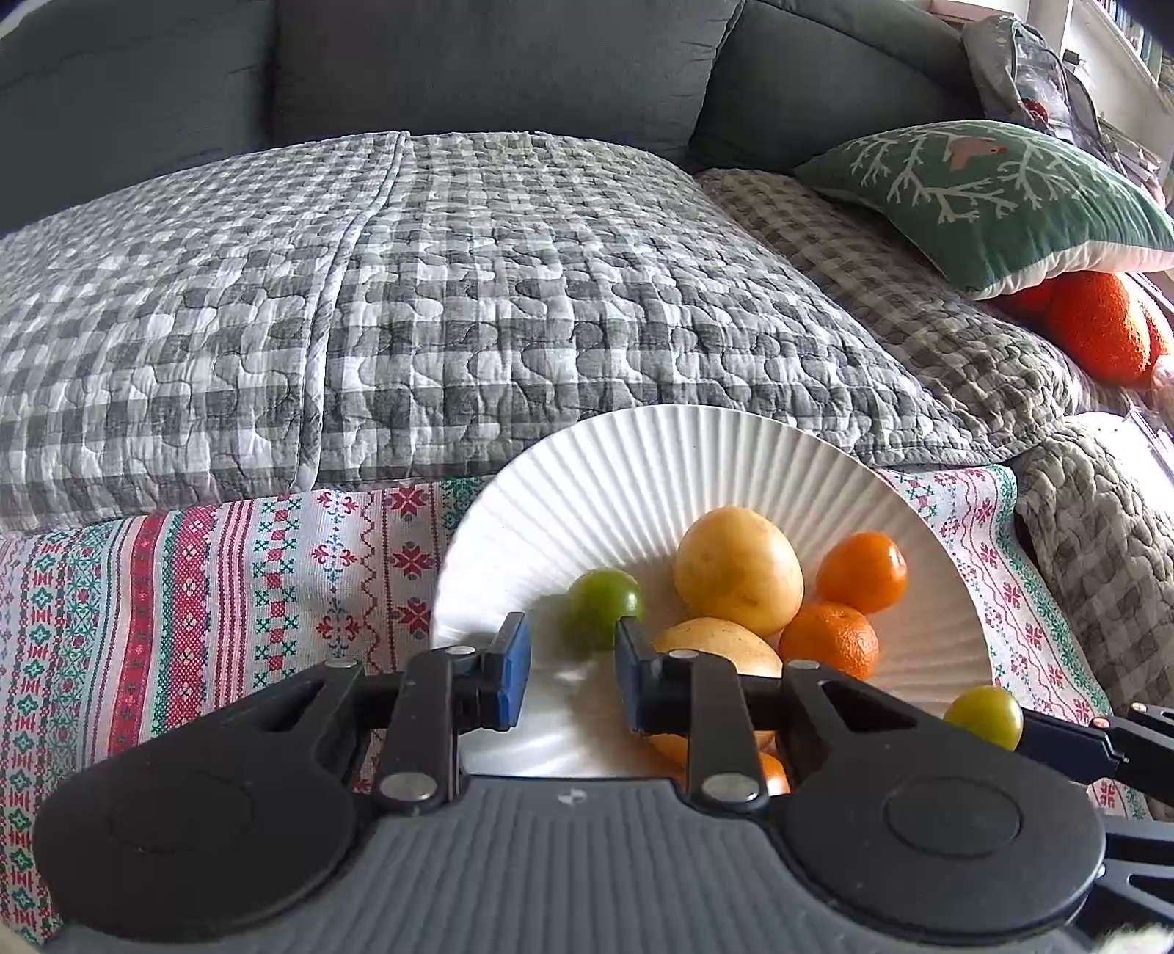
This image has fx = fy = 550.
Q1. Which object lies further away from the lens, the grey checked quilt at pixel (389, 306) or the pale yellow fruit at pixel (735, 568)?
A1. the grey checked quilt

Q2. Which is the closer of the two, the white ribbed plate or the green fruit at pixel (601, 597)?
A2. the green fruit

